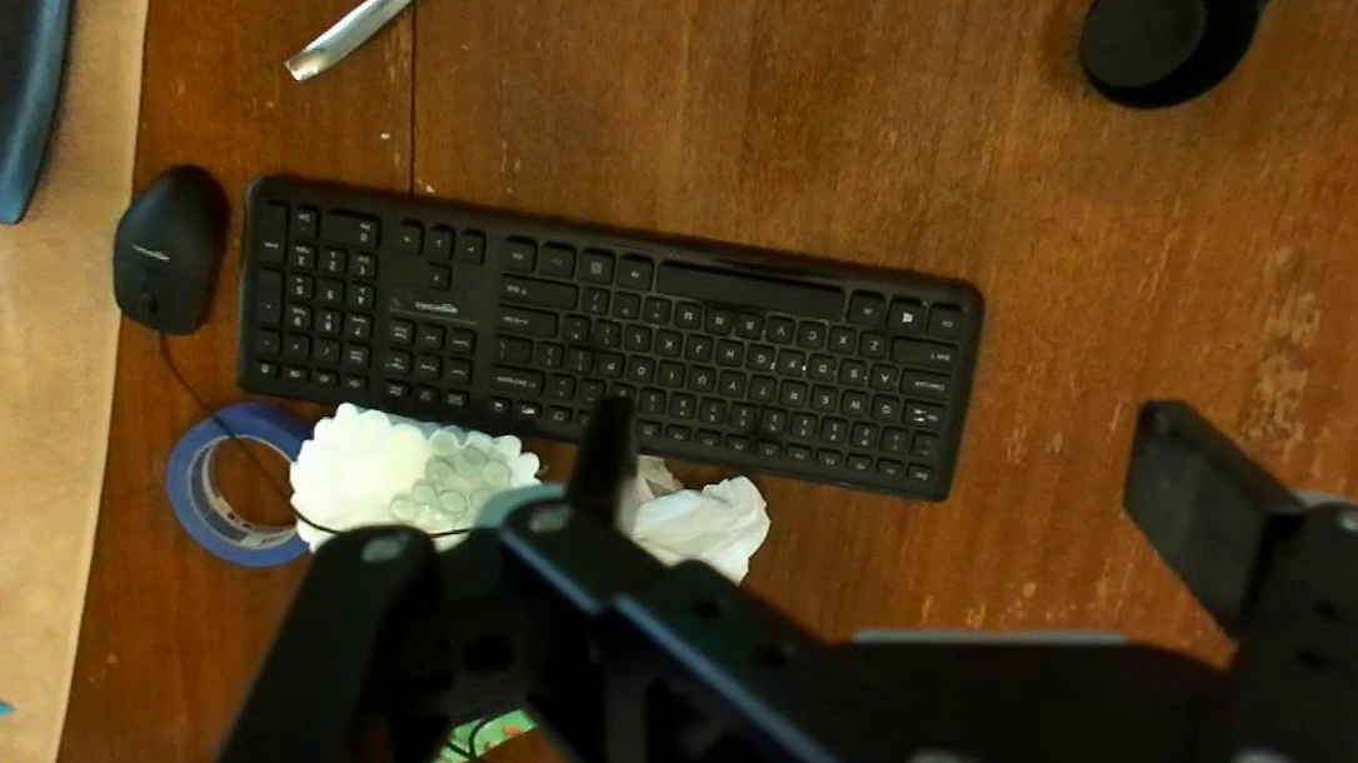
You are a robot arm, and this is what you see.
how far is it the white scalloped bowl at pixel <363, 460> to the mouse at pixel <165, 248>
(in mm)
174
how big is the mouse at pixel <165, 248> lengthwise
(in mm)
106
